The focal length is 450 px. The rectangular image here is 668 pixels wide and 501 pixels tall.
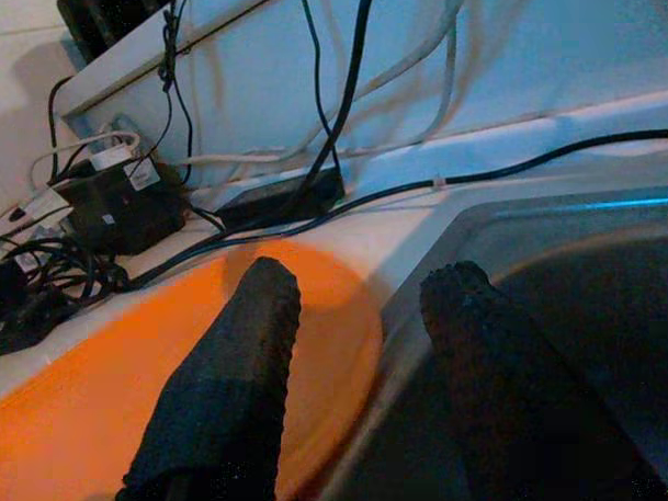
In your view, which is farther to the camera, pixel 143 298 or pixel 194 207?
pixel 194 207

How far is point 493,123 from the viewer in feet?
1.115

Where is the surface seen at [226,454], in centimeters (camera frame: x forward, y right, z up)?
(5.8, -1.4, -2.7)

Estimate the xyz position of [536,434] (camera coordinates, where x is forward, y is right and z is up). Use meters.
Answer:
(0.061, 0.029, -0.026)

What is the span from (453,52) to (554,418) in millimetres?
323

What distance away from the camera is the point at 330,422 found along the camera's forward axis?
16.6 cm

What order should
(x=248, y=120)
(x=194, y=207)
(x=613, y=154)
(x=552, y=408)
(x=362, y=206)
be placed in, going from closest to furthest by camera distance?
(x=552, y=408), (x=613, y=154), (x=362, y=206), (x=248, y=120), (x=194, y=207)

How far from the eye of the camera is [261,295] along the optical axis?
0.278ft

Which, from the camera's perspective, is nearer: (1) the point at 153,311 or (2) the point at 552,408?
(2) the point at 552,408

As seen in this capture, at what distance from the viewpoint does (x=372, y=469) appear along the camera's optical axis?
166 millimetres

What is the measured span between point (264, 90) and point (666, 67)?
33.9cm

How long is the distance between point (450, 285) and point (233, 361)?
0.049 metres

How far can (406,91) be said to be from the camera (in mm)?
365

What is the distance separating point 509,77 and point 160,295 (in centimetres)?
29.9

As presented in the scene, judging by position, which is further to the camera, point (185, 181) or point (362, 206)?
point (185, 181)

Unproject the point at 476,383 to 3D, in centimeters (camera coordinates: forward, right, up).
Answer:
(7.3, 2.4, -2.2)

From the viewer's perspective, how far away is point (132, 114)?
61.3cm

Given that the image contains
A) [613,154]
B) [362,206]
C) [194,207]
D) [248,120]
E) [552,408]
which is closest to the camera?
[552,408]

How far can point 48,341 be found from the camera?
1.318 feet

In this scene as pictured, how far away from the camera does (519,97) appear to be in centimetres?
32.1

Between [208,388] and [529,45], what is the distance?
0.327 m

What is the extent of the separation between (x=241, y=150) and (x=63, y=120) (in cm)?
36.9

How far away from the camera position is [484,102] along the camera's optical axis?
0.336 metres
